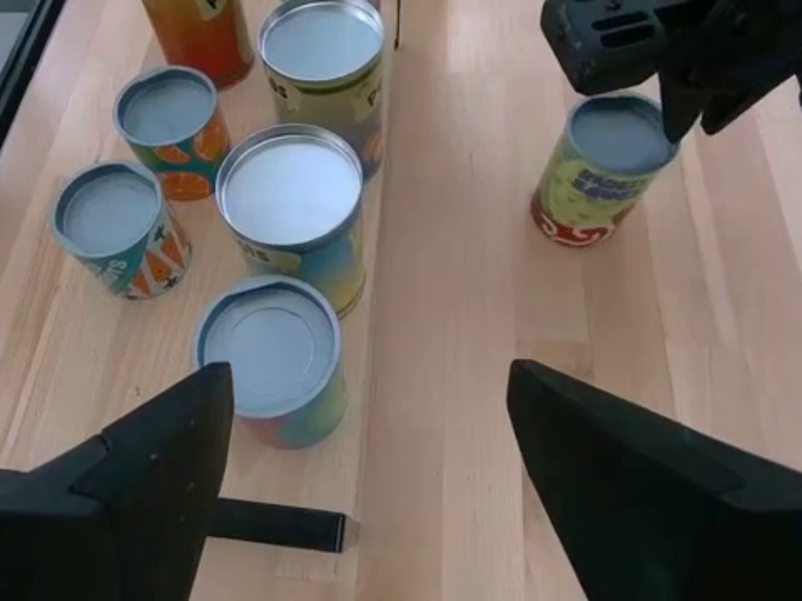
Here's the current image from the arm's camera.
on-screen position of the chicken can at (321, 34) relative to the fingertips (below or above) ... Above.
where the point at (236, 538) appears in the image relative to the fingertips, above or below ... Below.
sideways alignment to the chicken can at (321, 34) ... Left by 15 mm.
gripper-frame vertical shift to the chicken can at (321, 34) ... Up by 88 mm.
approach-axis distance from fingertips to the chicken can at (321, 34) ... 227 mm.
